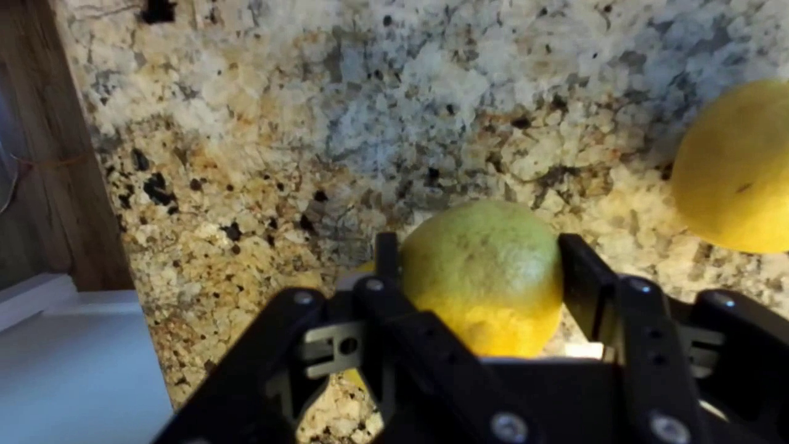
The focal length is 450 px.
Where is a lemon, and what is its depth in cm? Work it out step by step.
Pixel: (730, 176)
Edges: (730, 90), (730, 248)
Span in the image = 248 − 90 = 158 px
Actual span ≈ 5.5 cm
Distance = focal length × actual span / span in the image = 450 × 5.5 / 158 = 15.7 cm
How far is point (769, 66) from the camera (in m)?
0.177
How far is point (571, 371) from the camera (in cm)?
9.4
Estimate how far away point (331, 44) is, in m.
0.212
